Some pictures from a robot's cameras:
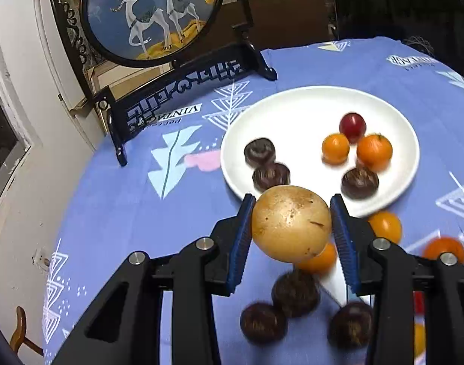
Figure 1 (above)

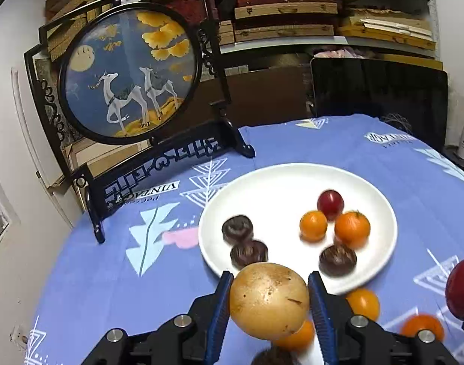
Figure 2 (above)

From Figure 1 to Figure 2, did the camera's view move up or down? up
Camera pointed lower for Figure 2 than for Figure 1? no
